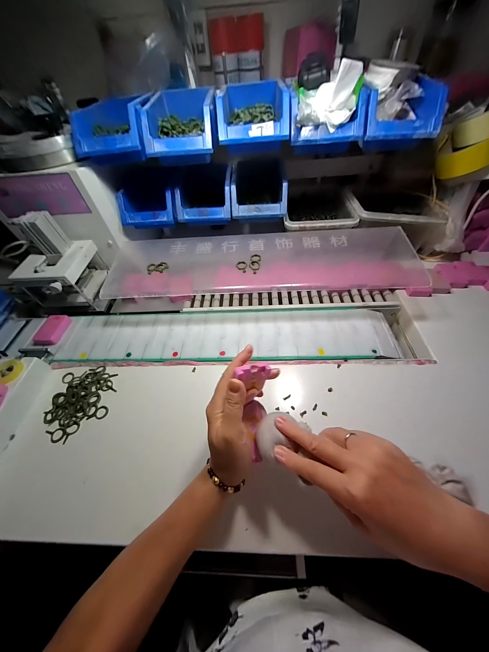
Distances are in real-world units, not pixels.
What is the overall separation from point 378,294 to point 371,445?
0.394 m

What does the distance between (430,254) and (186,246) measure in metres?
0.616

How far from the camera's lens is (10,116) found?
43.2 cm

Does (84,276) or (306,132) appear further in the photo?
(84,276)

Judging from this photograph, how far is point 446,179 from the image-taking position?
1.582 ft

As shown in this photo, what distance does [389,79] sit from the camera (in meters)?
0.378

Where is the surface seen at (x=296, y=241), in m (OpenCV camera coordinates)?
(0.111, -0.180, 0.472)

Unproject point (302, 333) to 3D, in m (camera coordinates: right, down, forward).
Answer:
(0.117, 0.015, 0.448)

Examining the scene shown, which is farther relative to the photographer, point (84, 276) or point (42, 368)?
point (84, 276)

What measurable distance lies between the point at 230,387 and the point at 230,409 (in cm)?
2.3

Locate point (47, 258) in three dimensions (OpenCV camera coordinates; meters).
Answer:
(-0.438, -0.149, 0.492)

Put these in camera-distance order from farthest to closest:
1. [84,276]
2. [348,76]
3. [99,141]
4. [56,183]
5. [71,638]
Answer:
[84,276] → [56,183] → [99,141] → [348,76] → [71,638]

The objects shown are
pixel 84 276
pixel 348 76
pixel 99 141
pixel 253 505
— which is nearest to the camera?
pixel 253 505

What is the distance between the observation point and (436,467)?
233 mm

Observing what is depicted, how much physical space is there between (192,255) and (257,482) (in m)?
0.442

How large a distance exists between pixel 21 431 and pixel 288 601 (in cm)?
46.7

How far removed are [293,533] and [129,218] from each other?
0.640 m

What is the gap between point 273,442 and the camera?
0.252m

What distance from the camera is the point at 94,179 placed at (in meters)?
0.445

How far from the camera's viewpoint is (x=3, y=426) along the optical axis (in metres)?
0.357

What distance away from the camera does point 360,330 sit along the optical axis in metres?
0.444

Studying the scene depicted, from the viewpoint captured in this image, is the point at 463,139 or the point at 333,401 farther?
the point at 463,139

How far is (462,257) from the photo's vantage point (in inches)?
22.76
